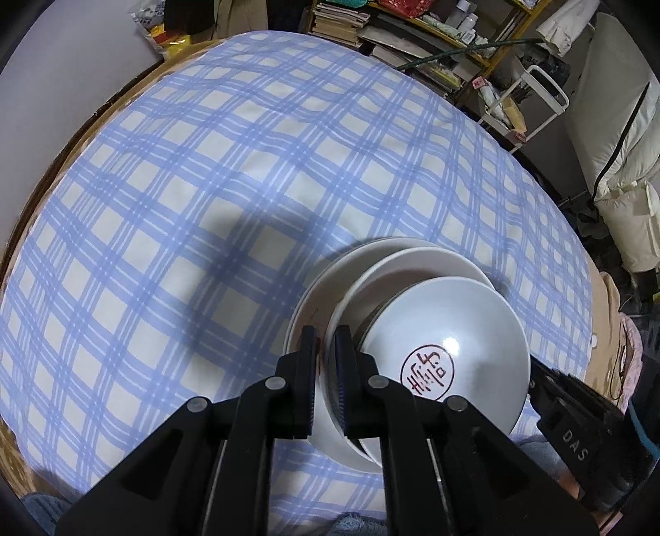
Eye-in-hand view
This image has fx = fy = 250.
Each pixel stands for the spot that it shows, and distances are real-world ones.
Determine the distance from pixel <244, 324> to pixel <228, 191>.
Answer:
0.11 m.
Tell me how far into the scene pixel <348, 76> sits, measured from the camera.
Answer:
0.28 m.
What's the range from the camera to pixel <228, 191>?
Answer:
0.19 m.
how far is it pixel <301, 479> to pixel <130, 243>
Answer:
0.24 m.
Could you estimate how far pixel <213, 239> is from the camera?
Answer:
0.18 m.
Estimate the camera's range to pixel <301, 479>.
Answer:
0.15 m.
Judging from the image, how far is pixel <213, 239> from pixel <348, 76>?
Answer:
0.29 m.
